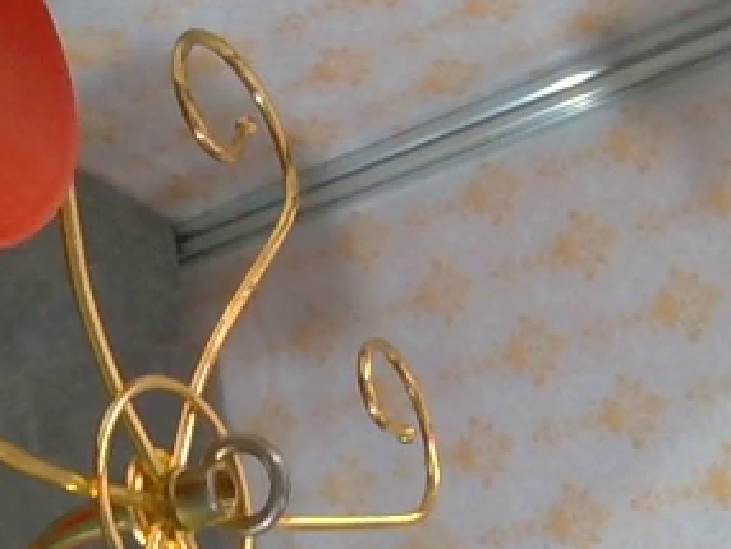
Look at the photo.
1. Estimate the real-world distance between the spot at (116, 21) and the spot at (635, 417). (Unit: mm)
480
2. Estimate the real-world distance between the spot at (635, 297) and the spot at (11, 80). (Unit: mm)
699
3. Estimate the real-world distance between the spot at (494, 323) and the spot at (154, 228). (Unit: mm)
313
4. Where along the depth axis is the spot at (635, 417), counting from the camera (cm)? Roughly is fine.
79
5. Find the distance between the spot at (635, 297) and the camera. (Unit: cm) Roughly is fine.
81
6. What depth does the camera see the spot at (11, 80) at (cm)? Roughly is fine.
17
